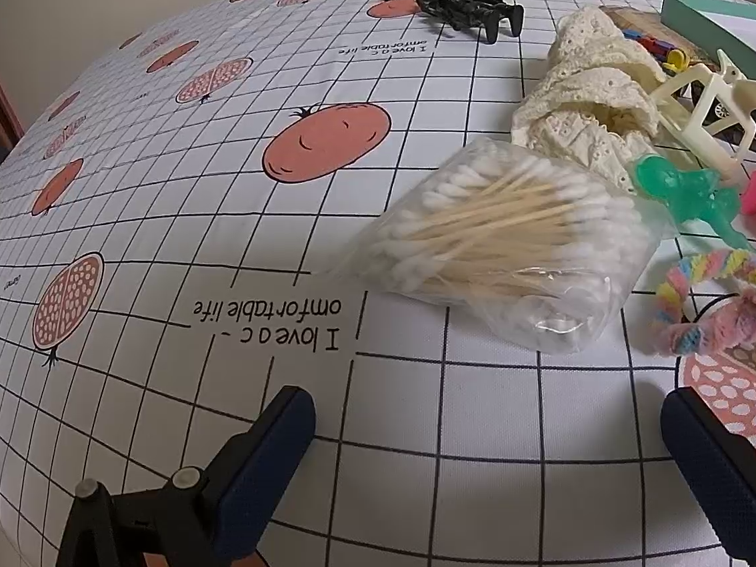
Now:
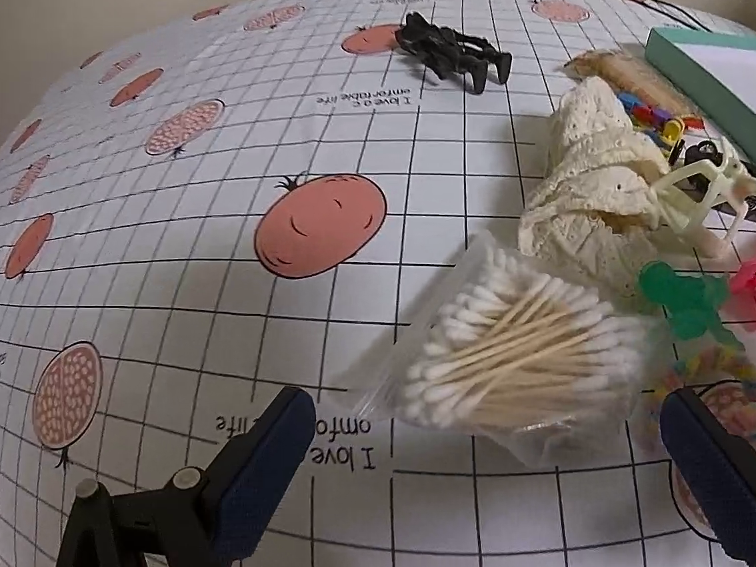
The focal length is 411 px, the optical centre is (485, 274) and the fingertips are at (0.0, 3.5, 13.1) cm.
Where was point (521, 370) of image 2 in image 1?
[497, 237]
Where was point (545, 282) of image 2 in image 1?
[532, 162]
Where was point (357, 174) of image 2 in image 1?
[367, 102]
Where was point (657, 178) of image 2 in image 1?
[655, 87]
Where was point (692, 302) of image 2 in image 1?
[695, 196]
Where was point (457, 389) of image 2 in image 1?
[425, 247]
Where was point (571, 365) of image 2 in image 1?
[552, 234]
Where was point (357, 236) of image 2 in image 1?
[359, 147]
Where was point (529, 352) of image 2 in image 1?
[507, 216]
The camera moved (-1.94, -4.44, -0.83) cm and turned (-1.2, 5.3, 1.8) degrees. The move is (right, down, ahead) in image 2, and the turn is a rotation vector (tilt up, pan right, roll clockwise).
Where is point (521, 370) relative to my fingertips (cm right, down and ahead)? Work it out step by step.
Same point in image 1: (497, 237)
Lens distortion: small
With the camera's turn undone = (497, 237) rotated by (1.2, -5.3, -1.8) degrees = (458, 228)
Disparity in y = 228 - 370 = -142 px
Pixels from centre = 228 - 274 = -46 px
Depth = (focal length * move down - pixels from centre * move ahead) / disparity = (411 * (-4.44) - (-46) * (-0.83)) / (-142) = (-1824.84 - 38.18) / (-142) = -1863.02 / (-142) = 13.1 cm
Right of the camera = (x - centre x) * depth / focal length = (521 - 485) * 13.1 / 411 = 1.1 cm
Down from the camera = (y - centre y) * depth / focal length = (370 - 274) * 13.1 / 411 = 3.1 cm
Offset = (right, down, depth) - fingertips = (1.1, 3.1, 13.1) - (0.0, 3.5, 13.1) = (1.1, -0.4, 0.0) cm
If I closed now, would that point be between the fingertips? yes
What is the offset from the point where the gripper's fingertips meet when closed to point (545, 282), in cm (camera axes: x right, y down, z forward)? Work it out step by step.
Same point in image 1: (532, 162)
Lens distortion: small
With the camera's turn undone = (532, 162) rotated by (1.2, -5.3, -1.8) degrees = (490, 153)
Disparity in y = 153 - 282 = -129 px
Pixels from centre = 153 - 274 = -121 px
Depth = (focal length * move down - pixels from centre * move ahead) / disparity = (411 * (-4.44) - (-121) * (-0.83)) / (-129) = (-1824.84 - 100.43) / (-129) = -1925.27 / (-129) = 14.9 cm
Right of the camera = (x - centre x) * depth / focal length = (545 - 485) * 14.9 / 411 = 2.2 cm
Down from the camera = (y - centre y) * depth / focal length = (282 - 274) * 14.9 / 411 = 0.3 cm
Offset = (right, down, depth) - fingertips = (2.2, 0.3, 14.9) - (0.0, 3.5, 13.1) = (2.2, -3.2, 1.8) cm
If I closed now, would that point be between the fingertips? no
